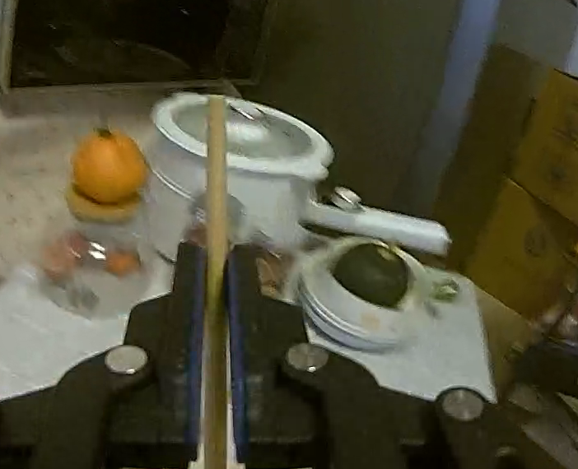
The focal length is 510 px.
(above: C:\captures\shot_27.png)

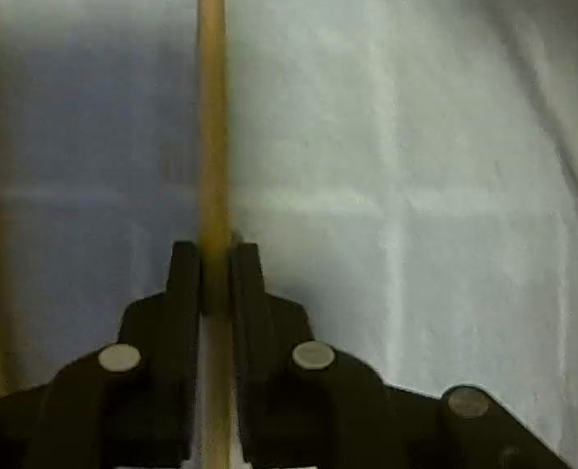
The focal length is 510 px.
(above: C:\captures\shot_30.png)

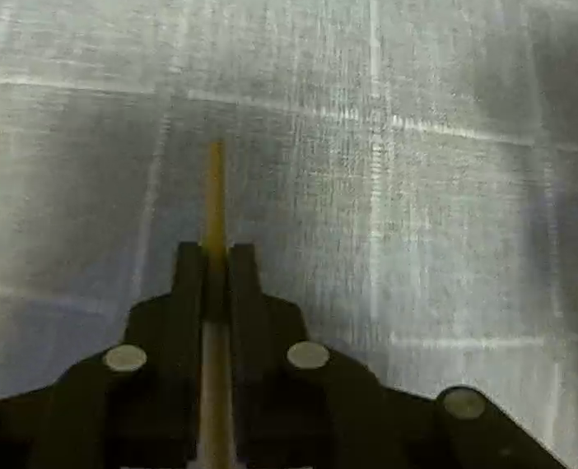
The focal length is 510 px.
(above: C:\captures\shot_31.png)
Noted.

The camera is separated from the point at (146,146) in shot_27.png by seventy-six centimetres.
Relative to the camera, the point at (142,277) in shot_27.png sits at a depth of sixty centimetres.
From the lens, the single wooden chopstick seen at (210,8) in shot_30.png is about thirteen centimetres away.
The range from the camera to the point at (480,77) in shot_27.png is seventy-seven centimetres.
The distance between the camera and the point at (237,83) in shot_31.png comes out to sixteen centimetres.
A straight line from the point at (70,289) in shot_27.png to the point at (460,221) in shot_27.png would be eighty-three centimetres long.
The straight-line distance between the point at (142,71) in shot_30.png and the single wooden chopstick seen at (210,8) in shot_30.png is three centimetres.
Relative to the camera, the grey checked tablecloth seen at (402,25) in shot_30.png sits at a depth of fifteen centimetres.
